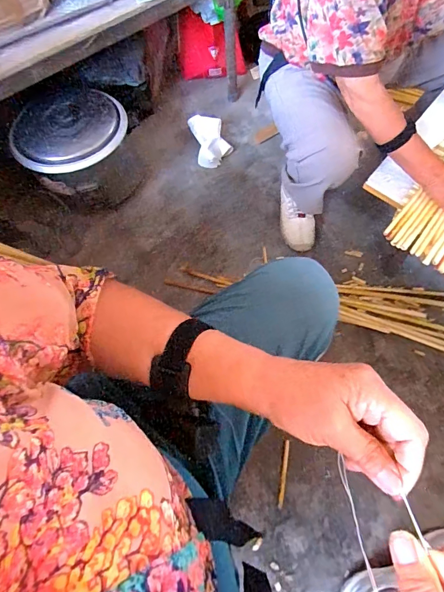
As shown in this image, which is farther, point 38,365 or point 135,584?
point 38,365

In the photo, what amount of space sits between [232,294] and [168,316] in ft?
0.419

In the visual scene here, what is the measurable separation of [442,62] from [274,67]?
0.394 m

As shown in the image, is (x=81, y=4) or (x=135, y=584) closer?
(x=135, y=584)

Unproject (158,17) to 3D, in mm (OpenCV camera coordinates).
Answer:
(-150, -669, 807)

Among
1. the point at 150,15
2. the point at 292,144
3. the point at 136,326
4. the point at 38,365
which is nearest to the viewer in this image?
the point at 38,365

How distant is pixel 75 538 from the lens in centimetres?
22.9

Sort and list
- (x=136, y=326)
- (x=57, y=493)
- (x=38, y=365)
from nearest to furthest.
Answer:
(x=57, y=493)
(x=38, y=365)
(x=136, y=326)

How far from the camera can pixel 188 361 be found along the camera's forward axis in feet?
1.021

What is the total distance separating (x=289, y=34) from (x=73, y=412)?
0.768 m

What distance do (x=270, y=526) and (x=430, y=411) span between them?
417 millimetres

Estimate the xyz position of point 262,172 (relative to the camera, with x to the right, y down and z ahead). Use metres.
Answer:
(0.130, -0.389, 1.089)

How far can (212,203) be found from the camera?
1.063 m

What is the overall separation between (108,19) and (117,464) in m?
0.906

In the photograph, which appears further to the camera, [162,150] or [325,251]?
[162,150]

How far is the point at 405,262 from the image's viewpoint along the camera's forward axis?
946 millimetres

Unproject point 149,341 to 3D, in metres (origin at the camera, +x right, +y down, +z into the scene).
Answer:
(-0.061, 0.034, 0.343)

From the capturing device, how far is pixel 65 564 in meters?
0.221

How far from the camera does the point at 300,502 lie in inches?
30.92

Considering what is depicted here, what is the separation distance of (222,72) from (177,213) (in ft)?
1.886

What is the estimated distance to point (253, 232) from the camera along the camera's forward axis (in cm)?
101.8

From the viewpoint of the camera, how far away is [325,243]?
97.0 centimetres

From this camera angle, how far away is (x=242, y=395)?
295 mm
